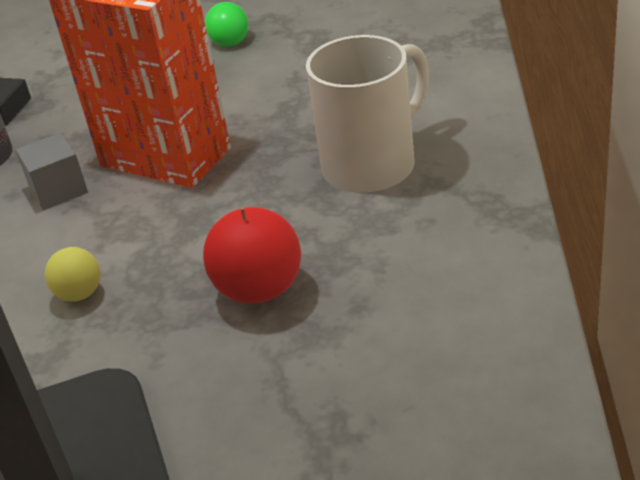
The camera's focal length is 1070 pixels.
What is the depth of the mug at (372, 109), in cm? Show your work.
Physical span ≈ 12.2 cm
Opposite edges: (362, 35), (384, 188)
Span in the image = √((384 − 362)² + (188 − 35)²) = 155 px
Depth = focal length × physical span ÷ span in the image = 1070 × 12.2 ÷ 155 = 84.2 cm
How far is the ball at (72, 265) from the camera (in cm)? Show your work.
Physical span ≈ 3.9 cm
Opposite edges: (72, 247), (72, 301)
Span in the image = 301 − 247 = 54 px
Depth = focal length × physical span ÷ span in the image = 1070 × 3.9 ÷ 54 = 77.3 cm
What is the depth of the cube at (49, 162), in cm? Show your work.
Physical span ≈ 5.4 cm
Opposite edges: (41, 140), (64, 201)
Span in the image = √((64 − 41)² + (201 − 140)²) = 65 px
Depth = focal length × physical span ÷ span in the image = 1070 × 5.4 ÷ 65 = 88.9 cm
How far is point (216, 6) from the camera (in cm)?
103.8
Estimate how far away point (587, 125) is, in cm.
210.3
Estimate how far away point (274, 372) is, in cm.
70.9
